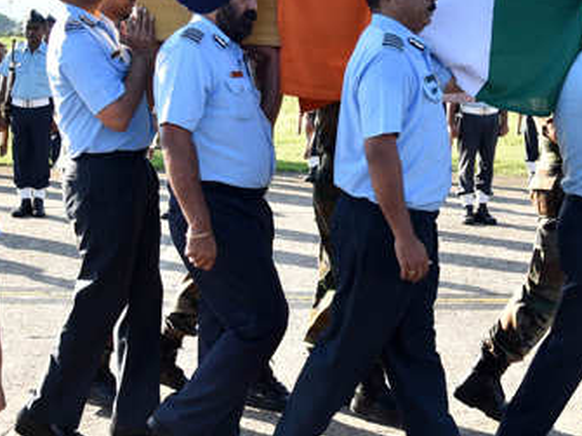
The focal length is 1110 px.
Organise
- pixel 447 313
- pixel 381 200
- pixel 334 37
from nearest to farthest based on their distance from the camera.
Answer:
pixel 381 200 < pixel 334 37 < pixel 447 313

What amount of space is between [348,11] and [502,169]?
37.3ft

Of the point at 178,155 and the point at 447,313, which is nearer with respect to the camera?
the point at 178,155

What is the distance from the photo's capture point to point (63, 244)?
30.6ft

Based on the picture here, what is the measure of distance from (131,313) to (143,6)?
1.33 metres

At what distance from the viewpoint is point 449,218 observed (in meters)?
11.0

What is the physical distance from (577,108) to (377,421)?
1.71 m

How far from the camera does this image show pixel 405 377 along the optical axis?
164 inches

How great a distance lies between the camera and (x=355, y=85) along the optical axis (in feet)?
13.3

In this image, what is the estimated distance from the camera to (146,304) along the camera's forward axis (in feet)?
15.6

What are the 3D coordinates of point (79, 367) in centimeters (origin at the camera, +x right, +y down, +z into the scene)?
(-86, 61, 450)

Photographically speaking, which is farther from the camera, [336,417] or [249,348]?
[336,417]

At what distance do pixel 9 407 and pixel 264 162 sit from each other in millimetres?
1799

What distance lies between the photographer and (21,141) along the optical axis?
35.4 ft

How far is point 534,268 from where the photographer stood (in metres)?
4.95

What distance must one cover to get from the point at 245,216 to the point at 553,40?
4.95 ft

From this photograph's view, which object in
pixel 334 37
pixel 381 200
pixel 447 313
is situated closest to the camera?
pixel 381 200

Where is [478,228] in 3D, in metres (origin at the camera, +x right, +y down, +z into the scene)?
(1.73, 0.09, 10.42)

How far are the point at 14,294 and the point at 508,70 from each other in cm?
403

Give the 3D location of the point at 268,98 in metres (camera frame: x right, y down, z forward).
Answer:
(-0.10, -0.52, 4.76)

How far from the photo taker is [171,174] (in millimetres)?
4132

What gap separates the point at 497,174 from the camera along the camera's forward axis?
1515 centimetres

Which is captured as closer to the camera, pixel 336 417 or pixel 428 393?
pixel 428 393
